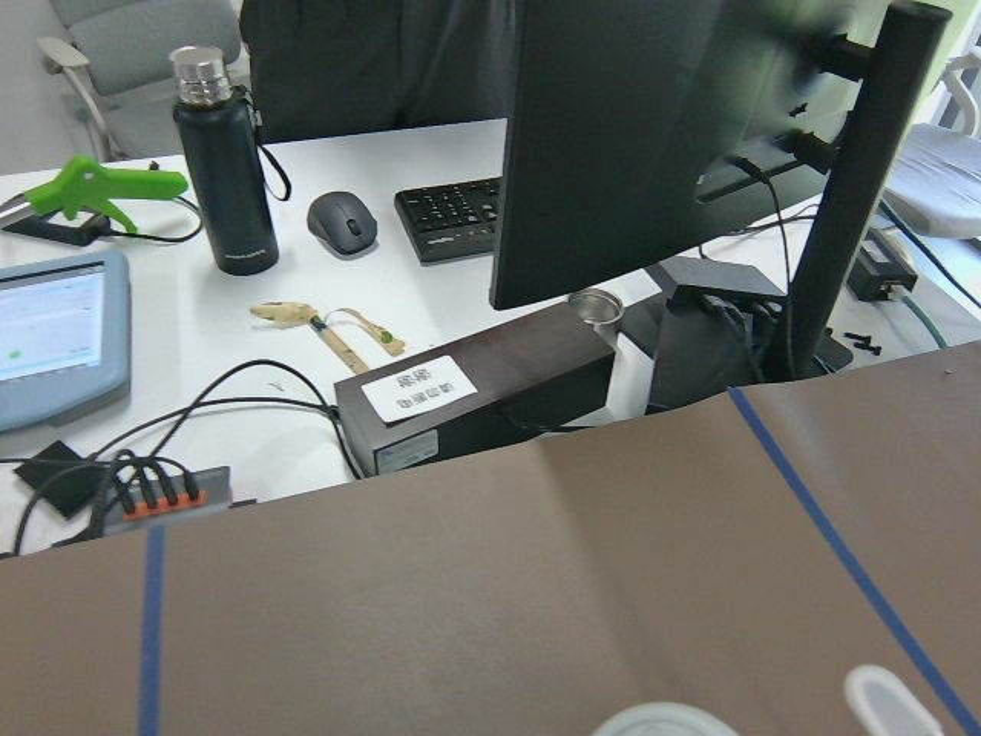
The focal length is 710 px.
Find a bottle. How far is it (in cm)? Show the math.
Position in the image: (212, 115)
Endpoints: (193, 46), (256, 272)
Apparent size = √((256 − 193)² + (272 − 46)²) = 235 px
Actual size ≈ 22.9 cm
Depth = focal length × actual size / apparent size = 710 × 22.9 / 235 = 69.2 cm
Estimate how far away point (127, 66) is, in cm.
176.6
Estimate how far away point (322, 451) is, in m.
0.608
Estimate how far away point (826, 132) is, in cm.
60.3
